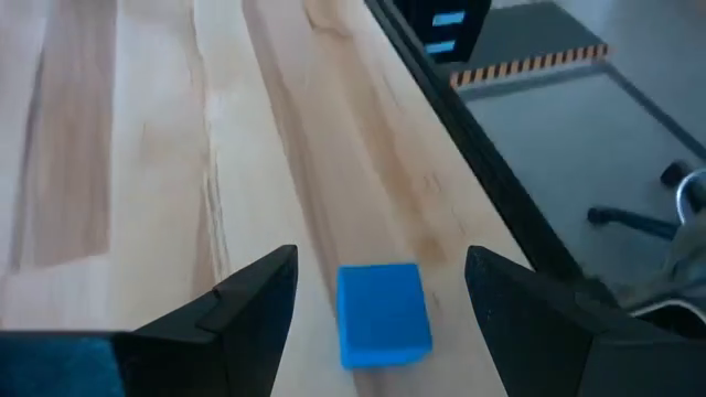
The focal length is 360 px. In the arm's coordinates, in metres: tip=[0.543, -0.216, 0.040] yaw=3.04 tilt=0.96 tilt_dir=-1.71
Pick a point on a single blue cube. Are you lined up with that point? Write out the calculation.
Single blue cube: pixel (382, 314)
Where the gripper would land if it went straight down: (382, 285)
Error right in the picture ≈ -0.001 m
Error up in the picture ≈ -0.010 m
Picture right, in the arm's axes = (cos(yaw), sin(yaw)) = (cos(3.04), sin(3.04)) = (-0.995, 0.101)
Picture up, in the arm's axes = (-sin(yaw), cos(yaw)) = (-0.101, -0.995)
Move = error right · picture right + error up · picture up = -0.001 · (-0.995, 0.101) + (-0.010) · (-0.101, -0.995) = (0.002, 0.010) m
Target = tip + move = (0.543, -0.216) + (0.002, 0.010) = (0.545, -0.206) m
Distance to move = √(0.002² + 0.010²) = 0.010 m
Lined up (within 0.02 m)? 0.010 < 0.02, so yes
